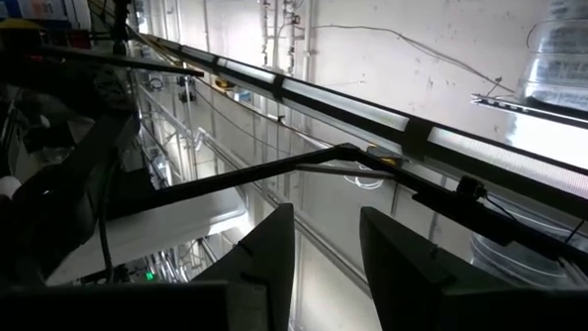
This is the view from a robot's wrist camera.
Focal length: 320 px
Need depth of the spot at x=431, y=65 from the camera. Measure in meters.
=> 2.189 meters
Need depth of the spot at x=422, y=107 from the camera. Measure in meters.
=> 2.295 meters
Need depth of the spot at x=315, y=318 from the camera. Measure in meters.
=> 4.079 meters
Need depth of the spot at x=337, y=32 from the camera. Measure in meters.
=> 2.866 meters
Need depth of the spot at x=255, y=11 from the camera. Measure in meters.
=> 3.596 meters
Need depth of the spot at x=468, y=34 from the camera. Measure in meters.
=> 1.949 meters
